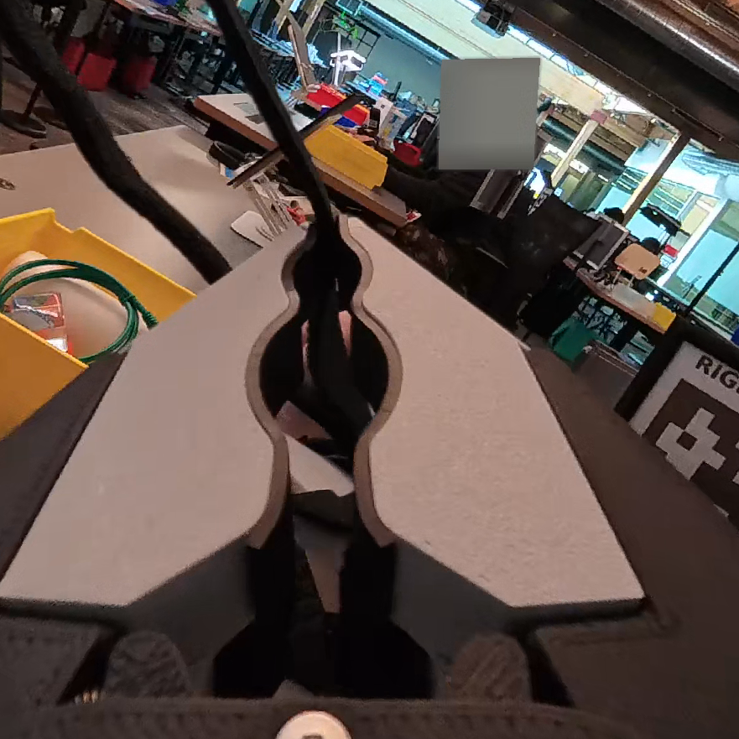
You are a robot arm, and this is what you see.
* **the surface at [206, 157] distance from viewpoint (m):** 1.77
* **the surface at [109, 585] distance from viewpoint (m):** 0.07
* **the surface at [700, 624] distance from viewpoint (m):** 0.07
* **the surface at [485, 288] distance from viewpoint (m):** 2.51
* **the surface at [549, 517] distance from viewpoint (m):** 0.08
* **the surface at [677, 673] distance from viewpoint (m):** 0.06
